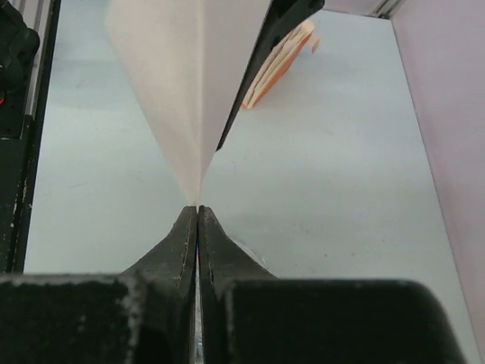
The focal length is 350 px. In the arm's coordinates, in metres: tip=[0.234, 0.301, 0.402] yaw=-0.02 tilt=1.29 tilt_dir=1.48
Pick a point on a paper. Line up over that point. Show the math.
Paper: at (177, 46)
Spot straight below the gripper: (140, 287)
Error right in the image ≈ -0.014 m (measured in the arm's xy plane; from this camera angle, the point appears right of the landing spot)
Error up in the image ≈ 0.066 m
Image right, in the arm's axes = (cos(yaw), sin(yaw)) = (cos(-0.02), sin(-0.02)) = (1.000, -0.020)
Image up, in the arm's axes = (-sin(yaw), cos(yaw)) = (0.020, 1.000)
Move = error right · image right + error up · image up = -0.014 · (1.000, -0.020) + 0.066 · (0.020, 1.000) = (-0.013, 0.066) m
New position = tip + move = (0.234, 0.301) + (-0.013, 0.066) = (0.221, 0.367) m
Length of the move = √((-0.013)² + 0.066²) = 0.067 m
Already lined up (within 0.02 m)? 0.067 ≥ 0.02, so no
